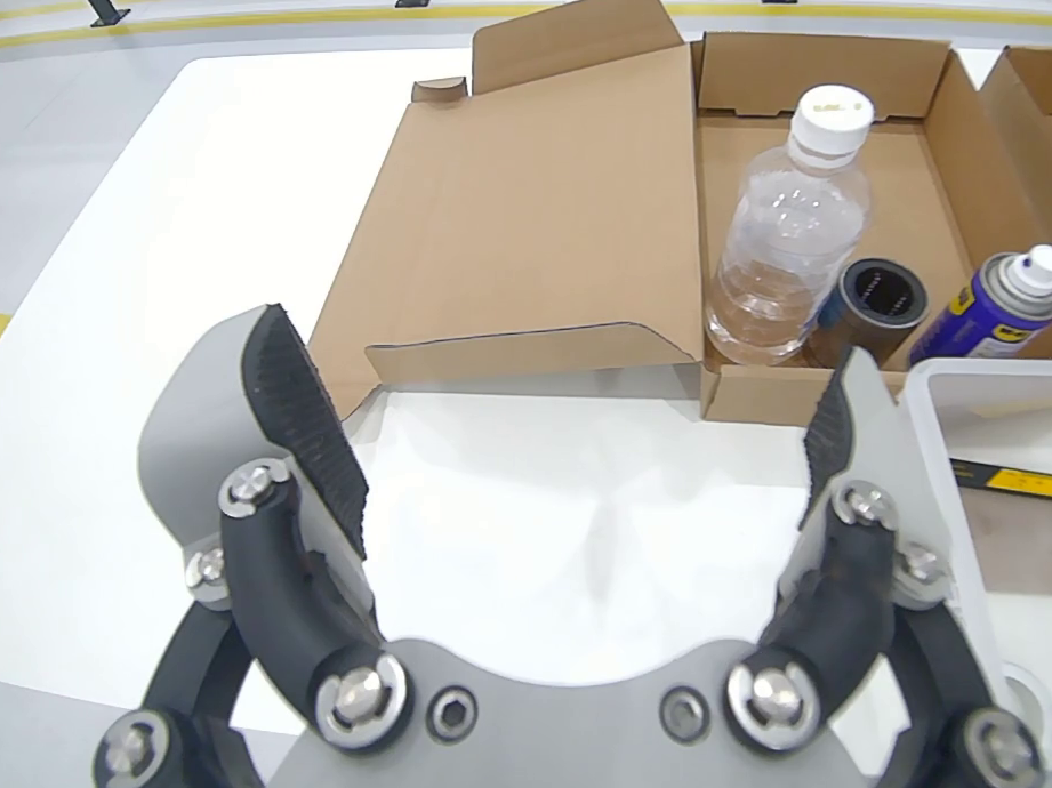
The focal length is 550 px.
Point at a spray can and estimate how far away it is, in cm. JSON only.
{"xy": [1013, 297], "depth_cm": 27.3}
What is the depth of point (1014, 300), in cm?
27.2
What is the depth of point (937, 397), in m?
0.277
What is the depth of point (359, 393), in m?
0.348
